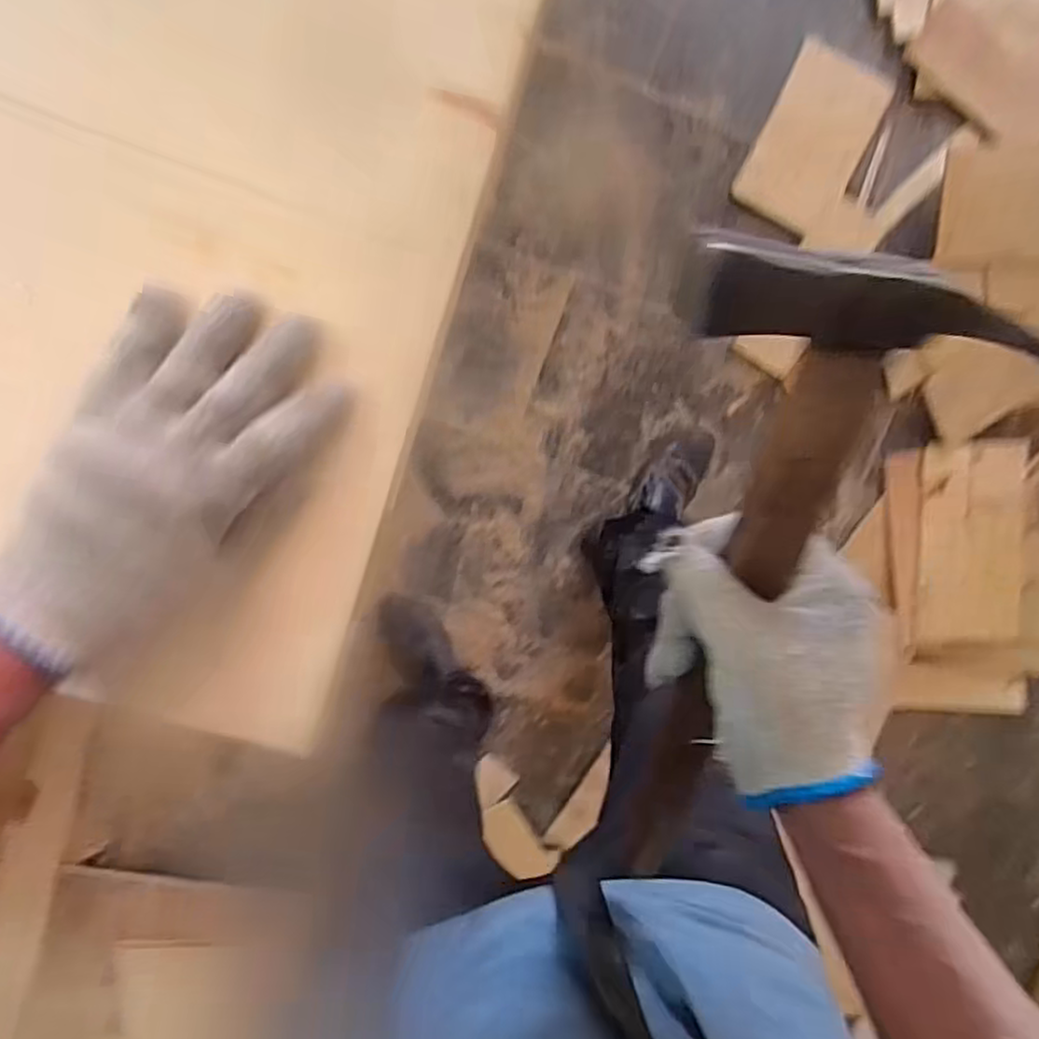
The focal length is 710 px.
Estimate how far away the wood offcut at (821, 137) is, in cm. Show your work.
Endpoints: (855, 59), (772, 223)
Physical size ≈ 29.7 cm
Size in pixels = sqrt((855 - 772)^2 + (223 - 59)^2) = 184 px
Distance from the camera = focal length * physical size / size in pixels = 710 * 29.7 / 184 = 114.6 cm
